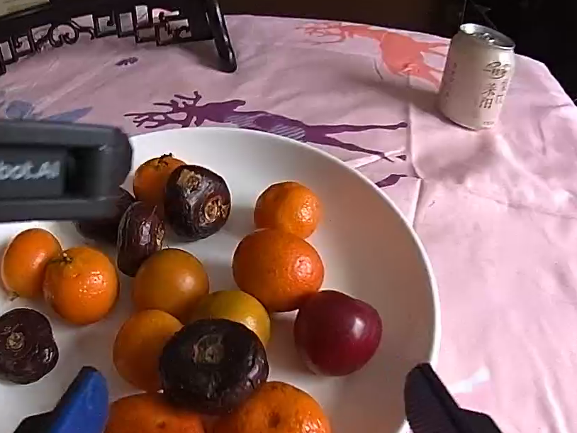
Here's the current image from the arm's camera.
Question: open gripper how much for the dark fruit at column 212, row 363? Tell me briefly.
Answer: Just about 0.041 meters.

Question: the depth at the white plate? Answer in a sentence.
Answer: It's 0.235 meters away.

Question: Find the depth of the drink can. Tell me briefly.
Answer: About 0.315 meters from the camera.

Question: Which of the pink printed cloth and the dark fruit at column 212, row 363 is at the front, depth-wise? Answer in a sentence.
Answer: It's the dark fruit.

